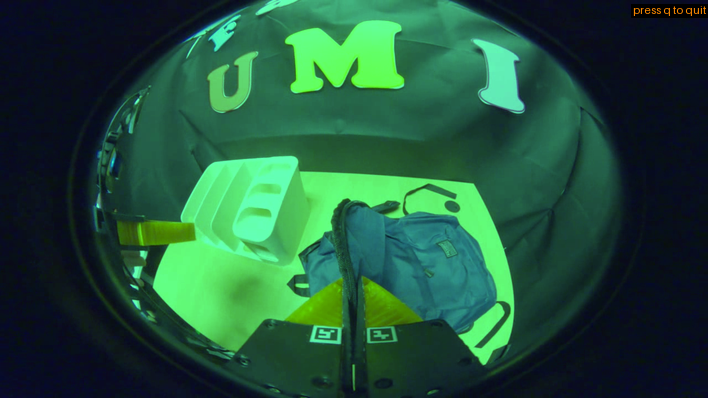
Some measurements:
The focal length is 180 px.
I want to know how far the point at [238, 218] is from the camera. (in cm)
36.1
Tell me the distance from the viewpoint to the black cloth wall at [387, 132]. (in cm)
51.7
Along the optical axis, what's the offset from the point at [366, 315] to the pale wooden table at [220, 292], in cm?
30.0
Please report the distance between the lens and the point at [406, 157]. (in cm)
58.2
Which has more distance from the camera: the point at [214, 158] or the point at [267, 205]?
point at [214, 158]
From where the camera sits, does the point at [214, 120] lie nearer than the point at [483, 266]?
No
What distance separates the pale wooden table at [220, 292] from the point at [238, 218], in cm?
28.4
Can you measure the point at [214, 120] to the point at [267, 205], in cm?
71.1
